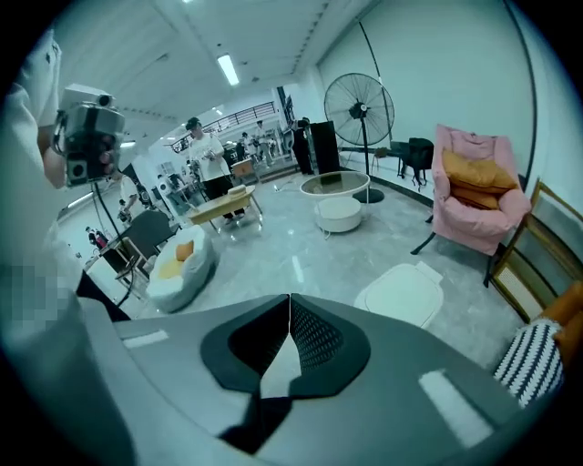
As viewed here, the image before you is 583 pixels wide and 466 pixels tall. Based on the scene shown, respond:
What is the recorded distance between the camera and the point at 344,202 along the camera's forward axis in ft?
4.313

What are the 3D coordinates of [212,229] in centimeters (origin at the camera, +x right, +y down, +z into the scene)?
(-135.7, 5.3, 214.9)

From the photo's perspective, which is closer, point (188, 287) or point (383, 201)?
point (188, 287)

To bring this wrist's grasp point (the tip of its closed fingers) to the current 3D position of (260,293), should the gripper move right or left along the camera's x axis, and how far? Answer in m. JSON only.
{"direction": "left", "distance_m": 0.231}

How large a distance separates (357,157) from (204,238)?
9.409 ft

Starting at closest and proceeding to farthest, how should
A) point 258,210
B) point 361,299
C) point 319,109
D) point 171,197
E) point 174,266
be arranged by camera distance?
point 361,299 < point 174,266 < point 258,210 < point 319,109 < point 171,197

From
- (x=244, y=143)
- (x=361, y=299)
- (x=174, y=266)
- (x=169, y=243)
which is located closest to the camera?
(x=361, y=299)

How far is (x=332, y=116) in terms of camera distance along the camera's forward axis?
50.39 inches

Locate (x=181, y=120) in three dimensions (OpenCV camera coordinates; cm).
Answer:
(-347.1, -335.4, 292.2)

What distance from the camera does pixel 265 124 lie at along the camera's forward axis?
17.320 feet

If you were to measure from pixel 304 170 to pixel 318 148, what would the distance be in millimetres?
1404

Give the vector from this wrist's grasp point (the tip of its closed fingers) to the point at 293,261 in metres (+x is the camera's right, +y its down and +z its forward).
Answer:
(0.023, 0.245, 1.032)

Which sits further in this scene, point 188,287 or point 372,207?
point 372,207

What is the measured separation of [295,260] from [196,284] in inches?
36.14

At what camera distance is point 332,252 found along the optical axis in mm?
1103

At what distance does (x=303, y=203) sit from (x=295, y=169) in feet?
8.372

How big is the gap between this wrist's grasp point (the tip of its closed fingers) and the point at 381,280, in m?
0.448

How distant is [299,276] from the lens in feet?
3.278

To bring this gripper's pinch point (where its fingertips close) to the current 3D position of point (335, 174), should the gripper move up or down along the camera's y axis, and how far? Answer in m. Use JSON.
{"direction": "up", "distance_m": 0.609}

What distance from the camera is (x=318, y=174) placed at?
243.8 centimetres

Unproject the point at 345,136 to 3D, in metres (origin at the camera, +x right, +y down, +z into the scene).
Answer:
(0.651, -1.098, 1.410)

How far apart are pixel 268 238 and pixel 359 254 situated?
3.132ft

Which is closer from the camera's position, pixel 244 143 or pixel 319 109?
pixel 319 109

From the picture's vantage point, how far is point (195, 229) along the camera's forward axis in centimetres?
128.1

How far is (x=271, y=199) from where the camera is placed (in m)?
2.560

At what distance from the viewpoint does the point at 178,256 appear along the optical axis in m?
1.178

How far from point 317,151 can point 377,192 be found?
119.4 centimetres
